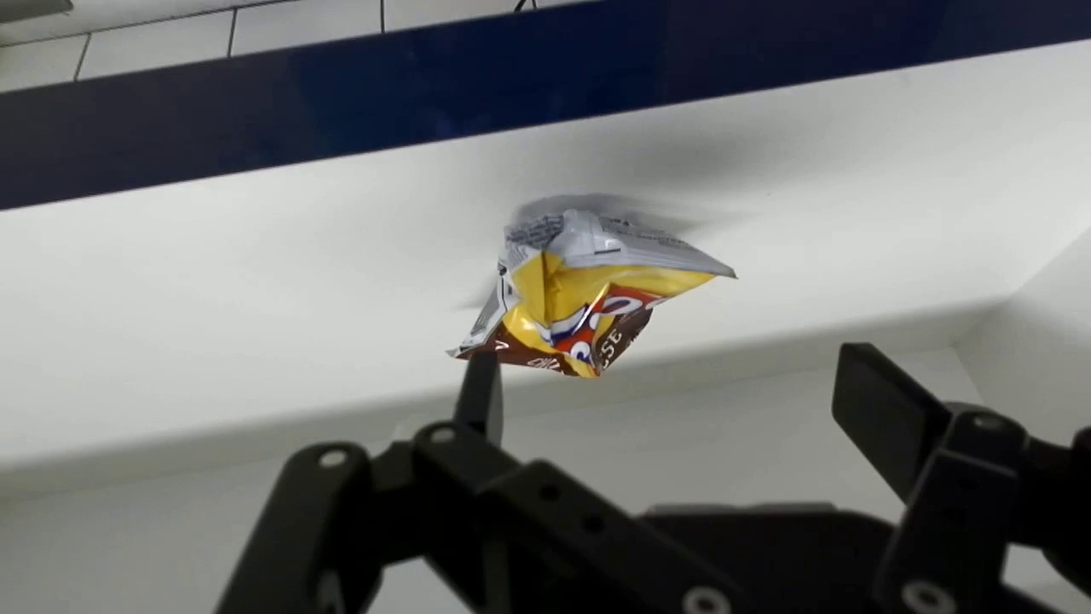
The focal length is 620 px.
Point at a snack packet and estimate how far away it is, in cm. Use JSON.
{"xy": [592, 267], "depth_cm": 27.1}
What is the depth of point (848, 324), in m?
0.46
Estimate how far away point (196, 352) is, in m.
0.36
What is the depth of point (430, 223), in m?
0.29
